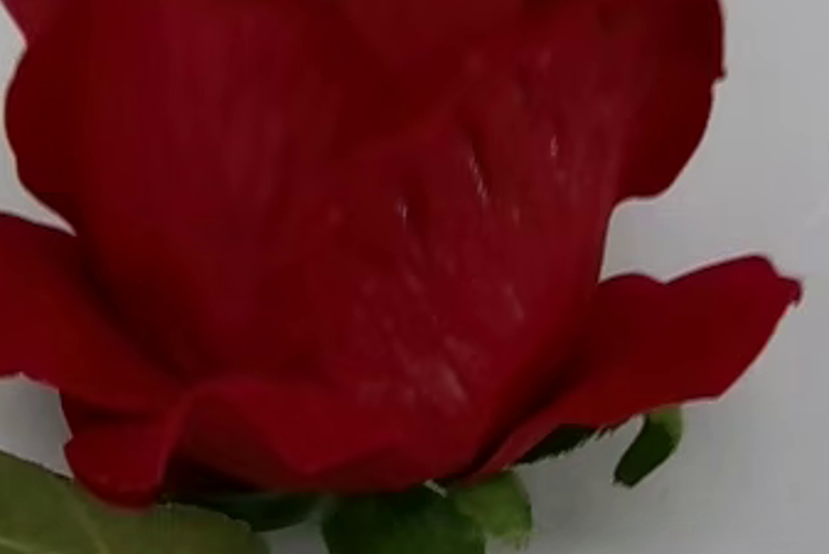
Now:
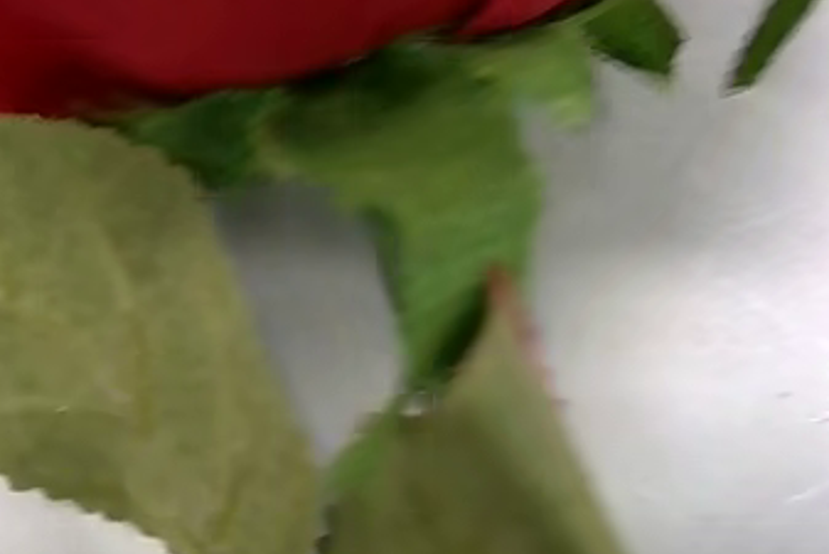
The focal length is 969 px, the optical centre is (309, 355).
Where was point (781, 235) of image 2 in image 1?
[644, 543]
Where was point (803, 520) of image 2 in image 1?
out of view
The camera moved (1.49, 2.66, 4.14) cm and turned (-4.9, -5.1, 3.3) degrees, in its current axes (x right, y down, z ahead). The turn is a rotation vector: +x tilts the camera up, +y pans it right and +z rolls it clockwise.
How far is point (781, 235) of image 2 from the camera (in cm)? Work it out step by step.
Match in image 1: (644, 543)
Lens distortion: small
Without the rotation = (644, 543) rotated by (4.9, 5.1, -3.3) degrees = (747, 441)
Disparity in y = 441 − 235 = 206 px
Pixels from centre = 441 − 355 = 86 px
Depth = (focal length × move down − pixels from centre × move ahead) / disparity = (969 × 2.66 − 86 × 4.14) / 206 = (2577.54 − 356.04) / 206 = 2221.5 / 206 = 10.8 cm
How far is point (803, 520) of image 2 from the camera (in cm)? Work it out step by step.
Match in image 1: out of view, so can't triangulate
Depth by eye ≈ 10.9 cm
